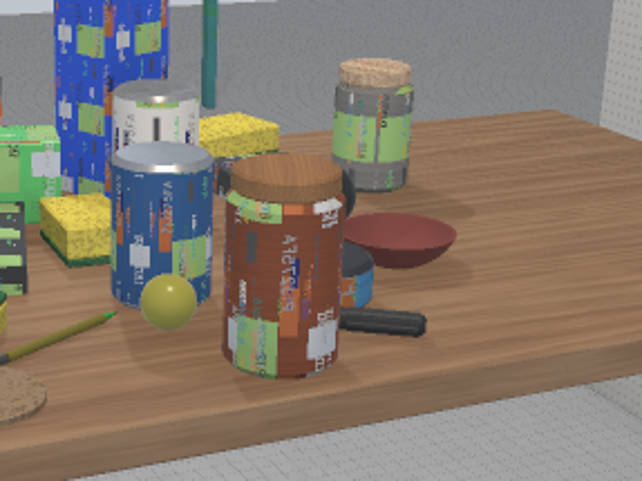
<question>camera to the spot at (155,157) distance pls</question>
<answer>102.8 cm</answer>
<question>Roughly how much farther back than the spot at (189,164) is the jar located at (374,124)?</question>
<answer>31.2 cm</answer>
<question>How far from the camera would you say the sponge located at (79,229) is?</question>
<answer>111.9 cm</answer>
<question>Would you say the pen located at (50,338) sits under 200 cm away from the camera? Answer yes or no.</question>
<answer>yes</answer>
<question>Compute the norm of the vector from the pen located at (50,338) to the spot at (189,164).</question>
<answer>15.6 cm</answer>
<question>The spot at (133,162) — depth?</question>
<answer>101.5 cm</answer>
